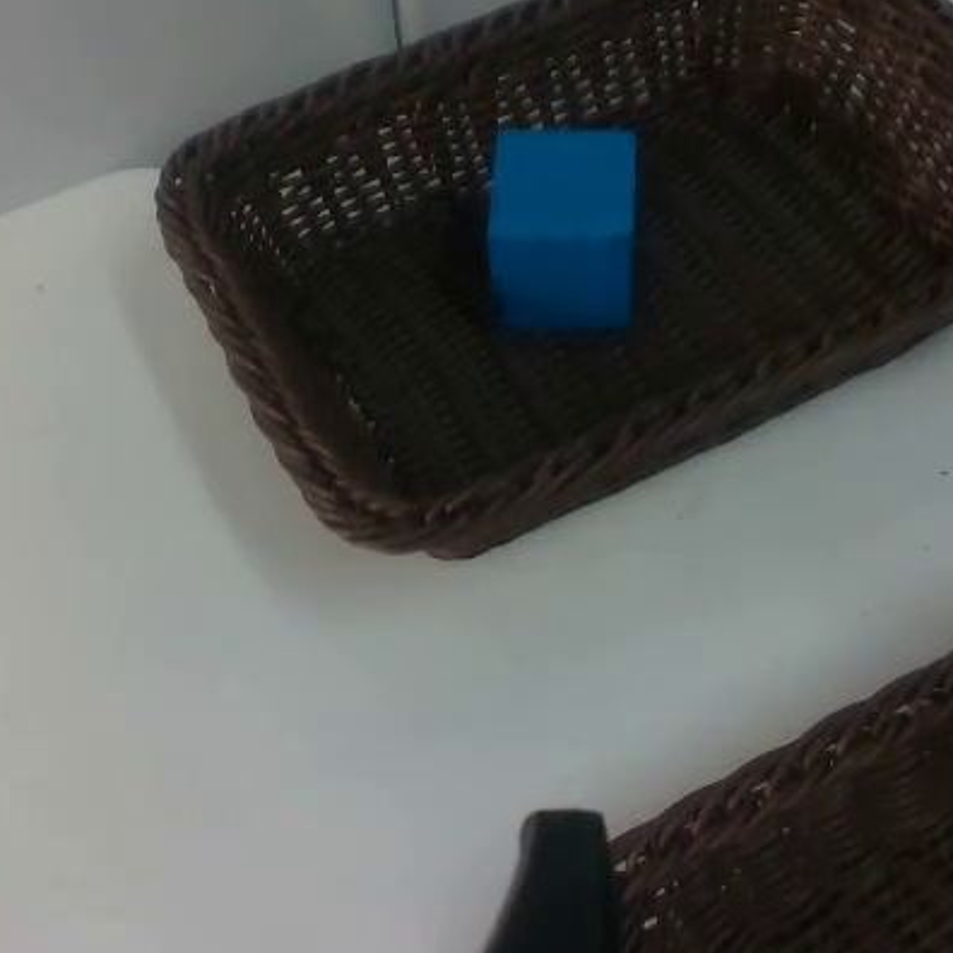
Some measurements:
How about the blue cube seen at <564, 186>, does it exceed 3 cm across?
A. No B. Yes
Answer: B. Yes
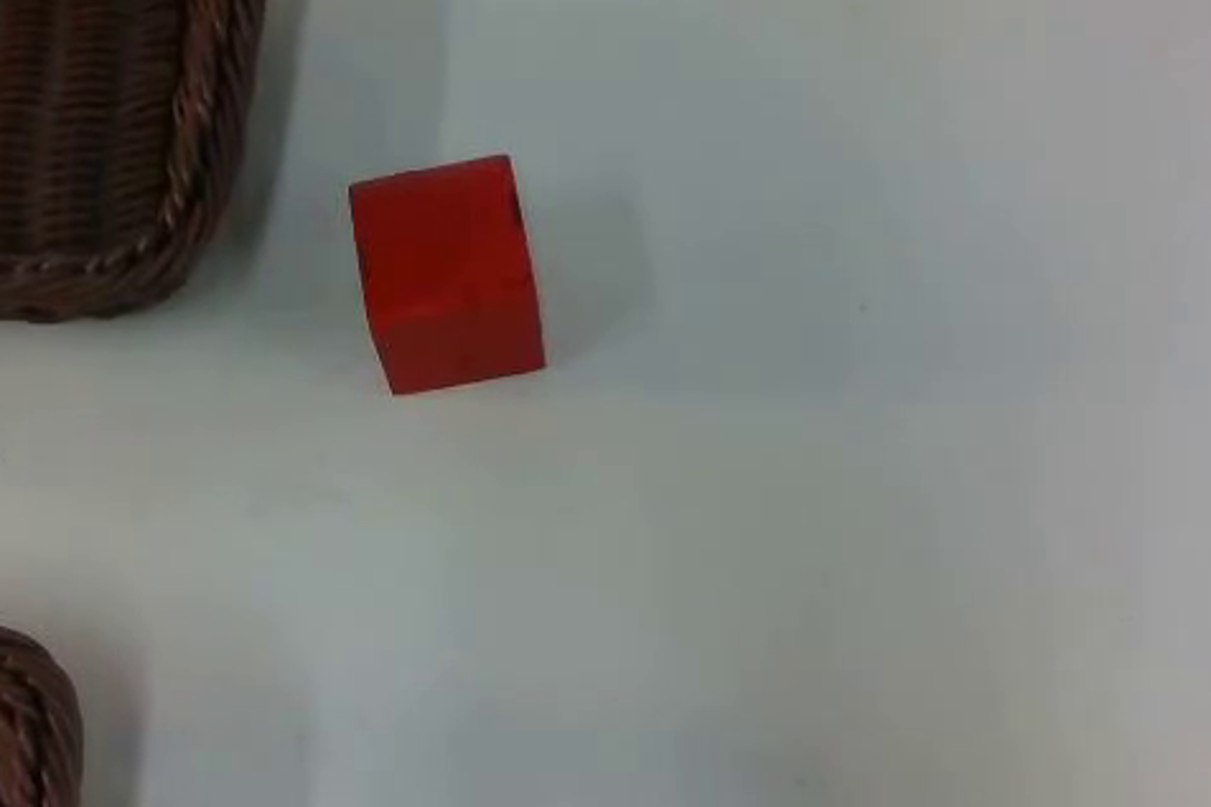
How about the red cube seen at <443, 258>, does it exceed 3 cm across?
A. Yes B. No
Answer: A. Yes
